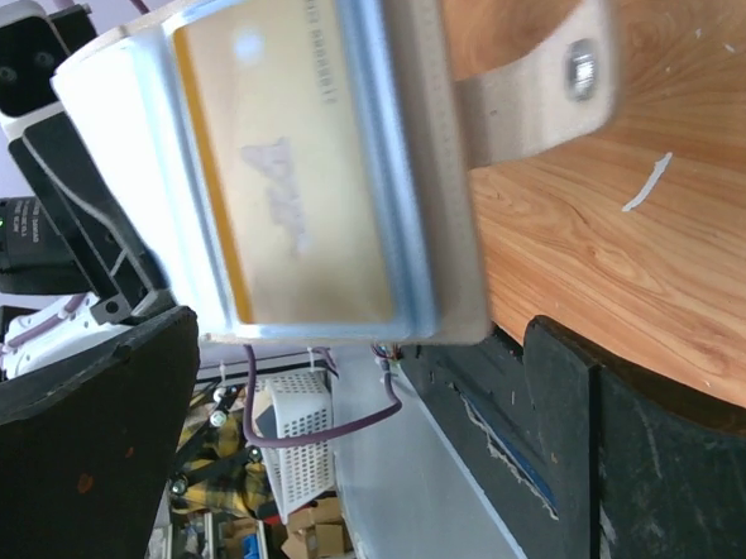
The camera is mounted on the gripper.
To protect a centred gripper from the gold card near column 259, row 53, on which side should a bumper pad go, right or left?
left

To slide the beige card holder near column 489, row 119 to the nearest side edge of the photo, which way should it move, left or right?
right

